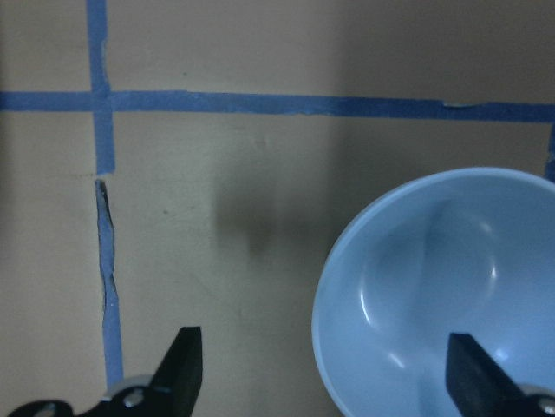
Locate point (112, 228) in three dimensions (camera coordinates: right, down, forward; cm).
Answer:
(-9.1, 1.0, 21.9)

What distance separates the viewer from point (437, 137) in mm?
209

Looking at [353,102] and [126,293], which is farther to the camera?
[126,293]

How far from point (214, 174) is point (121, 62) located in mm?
72

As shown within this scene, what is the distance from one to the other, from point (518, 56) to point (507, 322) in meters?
0.137

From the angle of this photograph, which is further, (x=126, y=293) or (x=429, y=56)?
(x=126, y=293)

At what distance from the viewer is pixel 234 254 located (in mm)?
222

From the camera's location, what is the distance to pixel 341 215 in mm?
217

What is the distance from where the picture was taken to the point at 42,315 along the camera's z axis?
9.00 inches

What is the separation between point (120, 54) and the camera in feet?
0.662

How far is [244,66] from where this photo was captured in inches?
7.97

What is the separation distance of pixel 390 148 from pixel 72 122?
0.543 ft

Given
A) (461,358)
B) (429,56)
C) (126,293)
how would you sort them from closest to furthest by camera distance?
(461,358) < (429,56) < (126,293)

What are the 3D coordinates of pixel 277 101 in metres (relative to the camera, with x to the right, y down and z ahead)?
(-0.001, -0.056, 0.206)

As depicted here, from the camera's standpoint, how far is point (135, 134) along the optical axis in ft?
0.686

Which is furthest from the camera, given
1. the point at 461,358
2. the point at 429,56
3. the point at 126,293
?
the point at 126,293

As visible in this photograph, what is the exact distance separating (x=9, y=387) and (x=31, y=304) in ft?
0.186

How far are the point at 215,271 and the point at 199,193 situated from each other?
45mm

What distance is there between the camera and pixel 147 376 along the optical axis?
9.02 inches

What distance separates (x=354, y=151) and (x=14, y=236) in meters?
0.190

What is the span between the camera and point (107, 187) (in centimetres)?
21.5

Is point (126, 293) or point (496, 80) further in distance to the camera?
point (126, 293)

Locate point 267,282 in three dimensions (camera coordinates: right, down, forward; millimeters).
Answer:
(-7, 41, 225)
